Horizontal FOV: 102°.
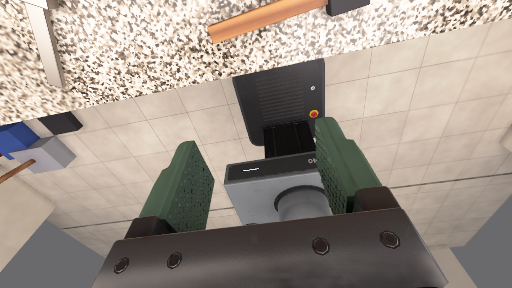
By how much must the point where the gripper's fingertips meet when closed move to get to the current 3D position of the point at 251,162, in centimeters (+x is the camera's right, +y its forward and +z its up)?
(-1.4, 45.3, -4.6)

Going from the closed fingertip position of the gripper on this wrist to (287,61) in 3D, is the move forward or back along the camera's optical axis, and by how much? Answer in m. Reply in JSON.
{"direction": "forward", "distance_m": 0.213}

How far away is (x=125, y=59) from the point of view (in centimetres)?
34.3

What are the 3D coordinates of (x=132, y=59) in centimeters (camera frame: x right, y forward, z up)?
(-20.4, 34.3, 13.9)

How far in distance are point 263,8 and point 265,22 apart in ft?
0.06

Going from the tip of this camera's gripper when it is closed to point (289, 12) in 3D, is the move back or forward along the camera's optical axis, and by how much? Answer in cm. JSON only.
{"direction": "forward", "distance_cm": 15.6}

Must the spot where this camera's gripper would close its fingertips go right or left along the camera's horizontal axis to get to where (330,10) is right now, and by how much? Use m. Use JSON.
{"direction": "right", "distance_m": 0.098}

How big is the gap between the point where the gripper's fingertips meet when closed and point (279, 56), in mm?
259

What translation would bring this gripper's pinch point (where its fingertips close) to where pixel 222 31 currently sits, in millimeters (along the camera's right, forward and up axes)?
(-51, 171, 169)

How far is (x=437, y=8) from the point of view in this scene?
0.976ft

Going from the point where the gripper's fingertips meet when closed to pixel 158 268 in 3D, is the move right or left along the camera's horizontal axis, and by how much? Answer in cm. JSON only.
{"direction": "left", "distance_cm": 3.1}

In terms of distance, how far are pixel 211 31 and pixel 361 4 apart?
20.6 centimetres

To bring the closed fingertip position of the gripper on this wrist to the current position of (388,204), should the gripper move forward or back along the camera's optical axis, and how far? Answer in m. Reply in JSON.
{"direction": "back", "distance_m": 0.064}

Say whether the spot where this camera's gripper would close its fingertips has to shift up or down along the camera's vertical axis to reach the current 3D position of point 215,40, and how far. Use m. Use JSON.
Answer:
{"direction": "up", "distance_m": 0.160}

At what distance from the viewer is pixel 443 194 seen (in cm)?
200.8

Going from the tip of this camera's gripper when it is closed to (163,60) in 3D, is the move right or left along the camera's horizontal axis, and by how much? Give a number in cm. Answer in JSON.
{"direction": "left", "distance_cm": 15.5}

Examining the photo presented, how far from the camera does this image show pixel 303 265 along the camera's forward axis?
5.4 cm

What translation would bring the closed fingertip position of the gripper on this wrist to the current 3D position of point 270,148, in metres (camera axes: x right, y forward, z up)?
(0.072, 0.927, -0.017)

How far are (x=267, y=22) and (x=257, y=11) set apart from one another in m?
0.02

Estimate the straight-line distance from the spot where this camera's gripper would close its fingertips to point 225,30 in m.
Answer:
0.24
